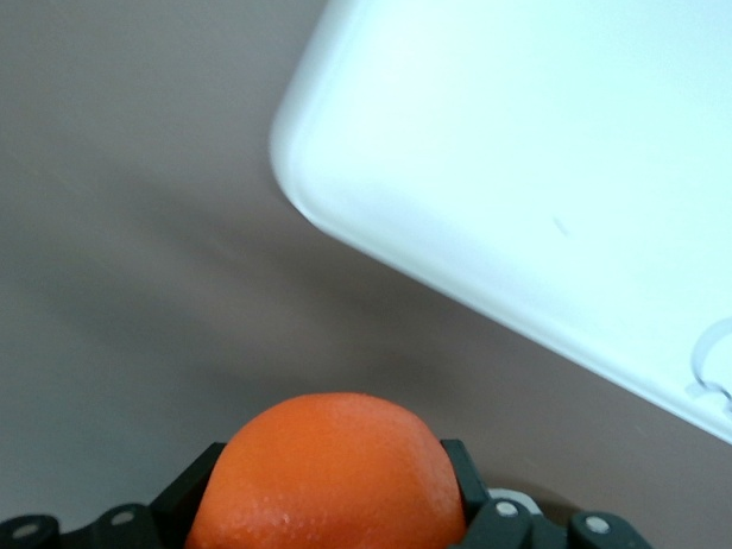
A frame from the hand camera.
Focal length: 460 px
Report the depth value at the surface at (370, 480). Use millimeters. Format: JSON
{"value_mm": 97}
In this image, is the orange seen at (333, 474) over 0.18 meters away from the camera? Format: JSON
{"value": false}
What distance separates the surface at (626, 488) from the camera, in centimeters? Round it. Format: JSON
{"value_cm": 28}
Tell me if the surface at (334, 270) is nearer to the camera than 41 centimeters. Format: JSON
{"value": true}
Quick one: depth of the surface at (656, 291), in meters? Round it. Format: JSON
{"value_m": 0.24}
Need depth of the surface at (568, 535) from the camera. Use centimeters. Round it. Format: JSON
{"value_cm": 10}
